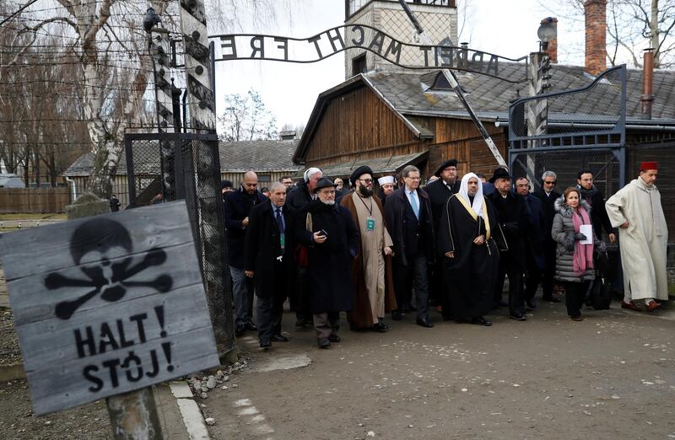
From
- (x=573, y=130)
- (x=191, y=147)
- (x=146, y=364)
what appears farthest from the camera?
(x=573, y=130)

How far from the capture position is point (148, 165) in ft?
20.3

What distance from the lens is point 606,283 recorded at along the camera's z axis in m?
7.69

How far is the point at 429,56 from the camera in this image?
35.7 ft

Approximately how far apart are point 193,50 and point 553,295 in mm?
6735

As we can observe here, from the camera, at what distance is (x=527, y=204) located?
8.41 metres

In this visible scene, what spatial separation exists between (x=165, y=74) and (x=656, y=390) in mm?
7167

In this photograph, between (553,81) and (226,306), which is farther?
(553,81)

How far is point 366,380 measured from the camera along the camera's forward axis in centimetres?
548

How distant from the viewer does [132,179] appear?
5.55 meters

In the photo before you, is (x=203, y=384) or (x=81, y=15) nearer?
(x=203, y=384)

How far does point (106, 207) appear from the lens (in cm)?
253

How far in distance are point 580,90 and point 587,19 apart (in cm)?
1443

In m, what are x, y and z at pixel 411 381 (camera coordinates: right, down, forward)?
(0.67, 1.47, 5.39)

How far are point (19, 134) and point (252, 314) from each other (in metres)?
3.86

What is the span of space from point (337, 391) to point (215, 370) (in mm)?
1355

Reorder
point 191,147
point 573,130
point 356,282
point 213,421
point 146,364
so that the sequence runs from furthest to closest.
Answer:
point 573,130 > point 356,282 > point 191,147 > point 213,421 > point 146,364

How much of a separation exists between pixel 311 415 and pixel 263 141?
42.5 meters

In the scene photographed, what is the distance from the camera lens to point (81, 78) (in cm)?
910

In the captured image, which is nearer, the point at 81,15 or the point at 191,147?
the point at 191,147

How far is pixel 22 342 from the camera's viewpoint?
2225 millimetres

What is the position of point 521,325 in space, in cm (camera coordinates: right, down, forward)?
(236, 135, 755)

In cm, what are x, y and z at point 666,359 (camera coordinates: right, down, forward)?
(327, 139, 588)
